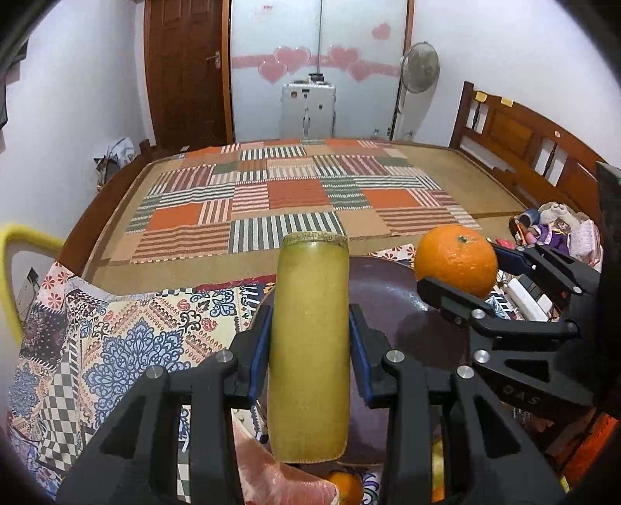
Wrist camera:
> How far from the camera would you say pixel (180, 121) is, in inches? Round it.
78 inches
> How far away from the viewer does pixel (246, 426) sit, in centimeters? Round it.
14 centimeters
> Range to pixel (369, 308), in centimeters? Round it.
21 centimeters
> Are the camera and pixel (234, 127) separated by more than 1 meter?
yes
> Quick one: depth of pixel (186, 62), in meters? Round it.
1.56 meters
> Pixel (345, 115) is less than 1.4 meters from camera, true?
no
